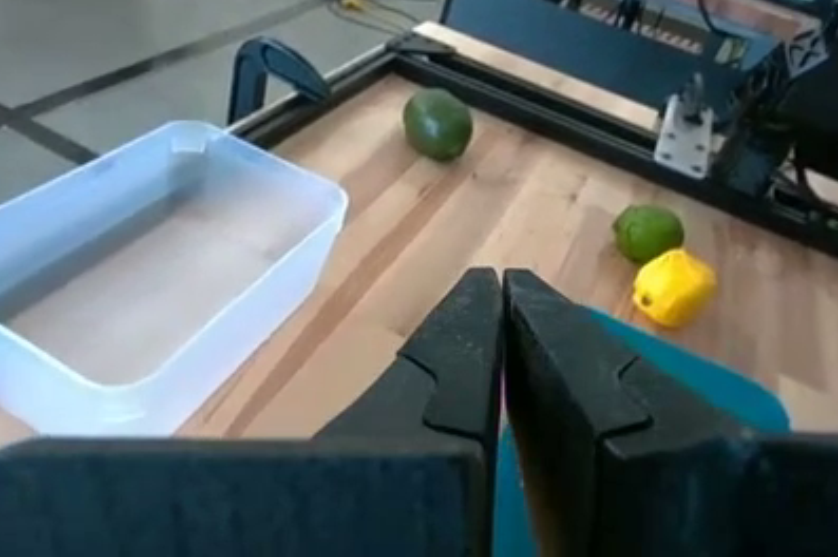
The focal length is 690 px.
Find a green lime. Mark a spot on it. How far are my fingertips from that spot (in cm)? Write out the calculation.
Where the fingertips would meet: pixel (506, 305), depth ≈ 11.0 cm
Green lime: pixel (646, 228), depth ≈ 52.4 cm
Forward = object depth - fingertip depth = 52.4 - 11.0 = 41.4 cm
Right of the fingertips ≈ 14.6 cm
Down from the fingertips ≈ 1.4 cm
Total distance = sqrt(forward^2 + right^2 + down^2) = sqrt(41.4^2 + 14.6^2 + 1.4^2) = 43.9 cm
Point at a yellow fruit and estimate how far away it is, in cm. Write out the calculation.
Location: (676, 281)
Edge pixels: (645, 314), (699, 260)
Size in pixels = sqrt((699 - 645)^2 + (314 - 260)^2) = 76 px
Real size ≈ 5.4 cm
Distance = focal length * real size / size in pixels = 690 * 5.4 / 76 = 49.0 cm
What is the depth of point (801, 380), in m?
0.46
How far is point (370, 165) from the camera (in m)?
0.56
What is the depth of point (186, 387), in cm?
30.7
